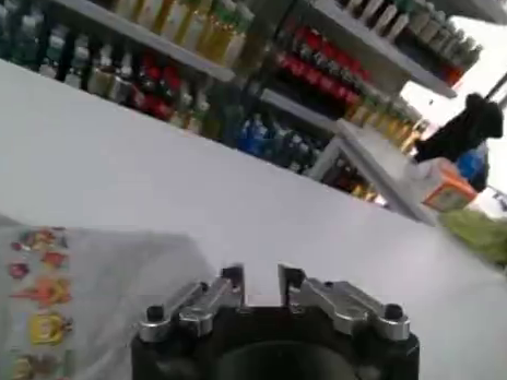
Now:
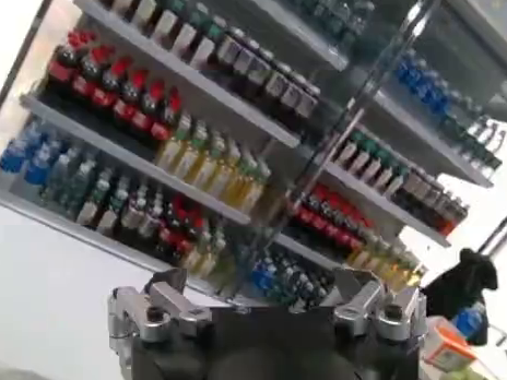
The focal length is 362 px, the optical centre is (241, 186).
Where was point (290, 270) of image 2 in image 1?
[281, 132]
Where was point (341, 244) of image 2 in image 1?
[336, 98]
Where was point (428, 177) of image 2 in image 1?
[438, 14]
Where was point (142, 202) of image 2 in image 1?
[107, 62]
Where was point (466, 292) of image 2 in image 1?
[470, 136]
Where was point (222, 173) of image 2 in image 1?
[195, 19]
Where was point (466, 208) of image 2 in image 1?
[477, 50]
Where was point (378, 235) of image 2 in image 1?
[377, 88]
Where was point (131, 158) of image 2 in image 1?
[82, 4]
